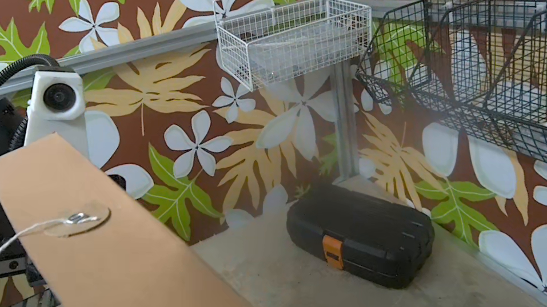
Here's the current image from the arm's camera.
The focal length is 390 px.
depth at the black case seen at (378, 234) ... 65 cm
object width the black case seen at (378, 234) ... 15 cm
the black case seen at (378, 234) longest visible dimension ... 25 cm
